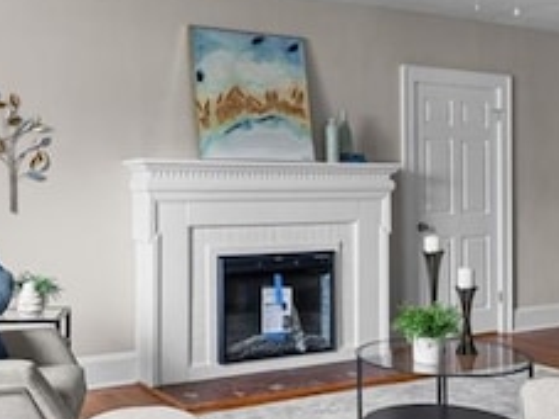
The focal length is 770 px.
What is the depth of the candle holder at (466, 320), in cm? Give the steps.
Endpoints: (466, 287), (467, 355)
Actual size ≈ 30.7 cm
Size in the image = sqrt((467 - 466)^2 + (355 - 287)^2) = 68 px
Depth = focal length * actual size / size in the image = 770 * 30.7 / 68 = 347.6 cm
